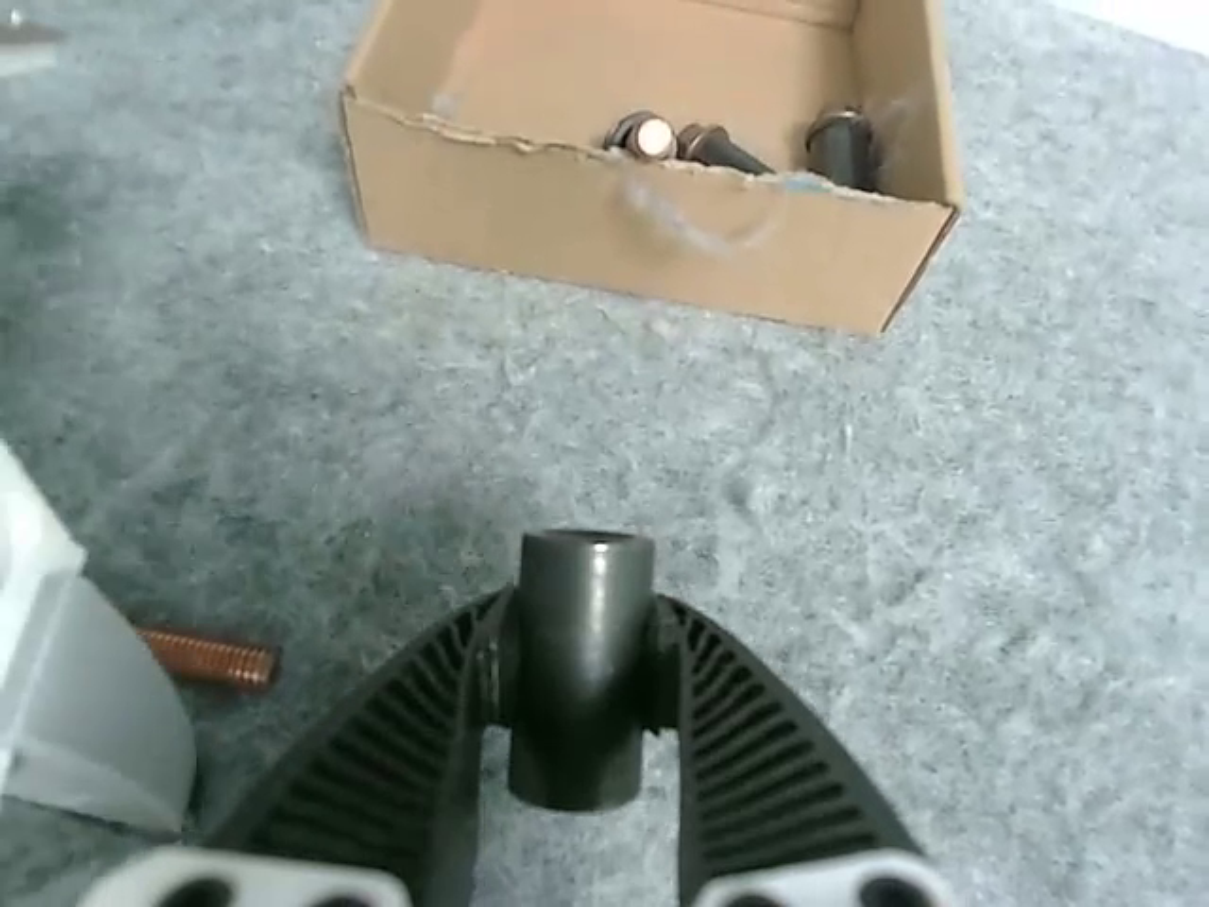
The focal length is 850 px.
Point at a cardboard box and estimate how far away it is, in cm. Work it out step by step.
Position in the image: (624, 235)
Endpoints: (350, 167), (956, 167)
Span in pixels = 956 − 350 = 606 px
True span ≈ 15.1 cm
Depth = focal length × true span ÷ span in pixels = 850 × 15.1 ÷ 606 = 21.2 cm
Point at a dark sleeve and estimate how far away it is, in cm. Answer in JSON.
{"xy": [582, 569], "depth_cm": 11.8}
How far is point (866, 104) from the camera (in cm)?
28.8
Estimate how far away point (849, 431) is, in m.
0.227
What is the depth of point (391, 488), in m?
0.201
